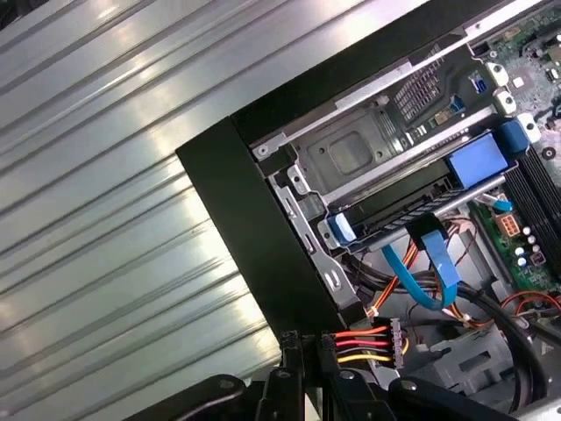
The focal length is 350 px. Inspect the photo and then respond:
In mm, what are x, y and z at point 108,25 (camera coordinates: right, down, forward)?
(-188, -206, 374)

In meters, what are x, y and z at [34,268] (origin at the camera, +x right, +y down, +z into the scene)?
(-0.278, 0.061, 0.389)

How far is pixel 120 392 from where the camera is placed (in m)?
0.382

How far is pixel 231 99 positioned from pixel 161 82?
0.260 ft

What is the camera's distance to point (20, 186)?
387 mm

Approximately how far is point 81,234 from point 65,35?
21.9cm

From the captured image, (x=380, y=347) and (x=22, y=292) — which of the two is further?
(x=22, y=292)

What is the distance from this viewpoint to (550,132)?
1.067ft

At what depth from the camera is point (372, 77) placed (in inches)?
7.16

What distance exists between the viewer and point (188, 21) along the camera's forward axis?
0.367m

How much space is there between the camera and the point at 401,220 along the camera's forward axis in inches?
7.92

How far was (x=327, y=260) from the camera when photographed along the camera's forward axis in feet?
0.621

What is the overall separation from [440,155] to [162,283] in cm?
30.5

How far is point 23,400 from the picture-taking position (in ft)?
1.284

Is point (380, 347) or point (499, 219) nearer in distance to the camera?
point (380, 347)

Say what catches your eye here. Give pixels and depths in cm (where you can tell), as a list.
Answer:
- flat blue data cable (405,278)
- disk (403,206): 20.1 cm
- power cable (372,343)

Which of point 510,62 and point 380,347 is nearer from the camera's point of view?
point 380,347

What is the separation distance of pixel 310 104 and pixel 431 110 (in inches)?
5.31
